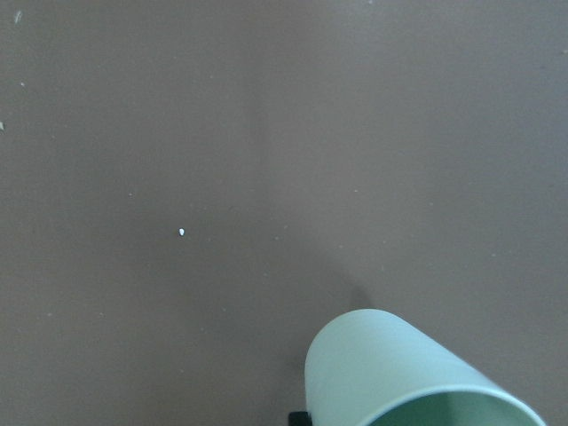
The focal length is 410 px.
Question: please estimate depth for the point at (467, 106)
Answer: 24.1 cm

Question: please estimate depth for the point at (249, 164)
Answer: 23.6 cm

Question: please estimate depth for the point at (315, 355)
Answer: 18.9 cm

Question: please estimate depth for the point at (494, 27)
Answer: 24.2 cm

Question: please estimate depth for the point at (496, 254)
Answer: 24.1 cm

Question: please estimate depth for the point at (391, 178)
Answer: 23.9 cm

